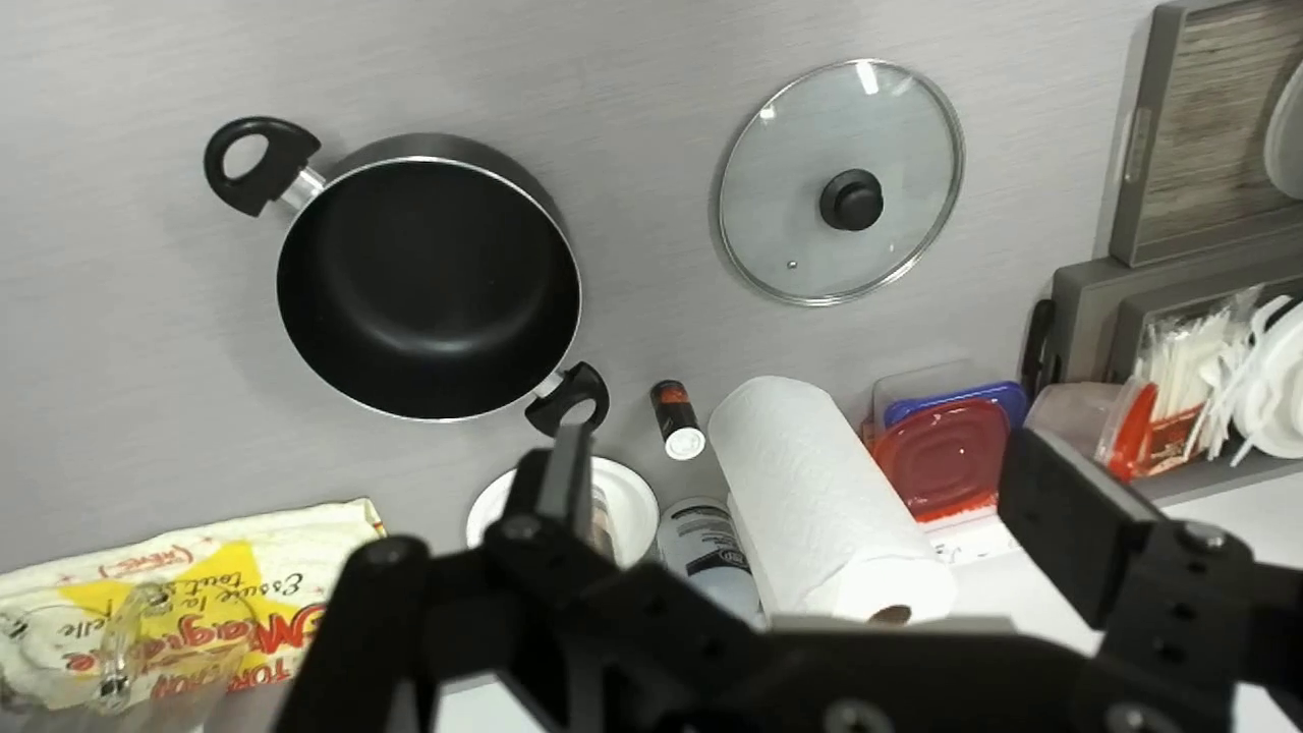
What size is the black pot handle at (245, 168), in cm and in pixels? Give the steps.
Actual size ≈ 7.4 cm
Edges: (222, 198), (283, 120)
Apparent size = √((283 - 222)² + (198 - 120)²) = 99 px
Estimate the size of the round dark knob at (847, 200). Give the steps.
Actual size ≈ 5.7 cm
Edges: (819, 200), (883, 200)
Apparent size = 883 - 819 = 64 px
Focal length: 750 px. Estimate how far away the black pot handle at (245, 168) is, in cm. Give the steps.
Distance = focal length × actual size / apparent size = 750 × 7.4 / 99 = 56.1 cm
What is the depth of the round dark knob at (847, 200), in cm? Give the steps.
Distance = focal length × actual size / apparent size = 750 × 5.7 / 64 = 66.8 cm
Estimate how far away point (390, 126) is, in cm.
63.1
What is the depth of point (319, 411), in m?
0.779
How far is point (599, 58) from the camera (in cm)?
62.8
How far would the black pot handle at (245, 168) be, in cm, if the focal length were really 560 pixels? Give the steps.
Distance = focal length × actual size / apparent size = 560 × 7.4 / 99 = 41.9 cm
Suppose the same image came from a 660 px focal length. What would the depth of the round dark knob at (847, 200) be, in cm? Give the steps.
Distance = focal length × actual size / apparent size = 660 × 5.7 / 64 = 58.8 cm
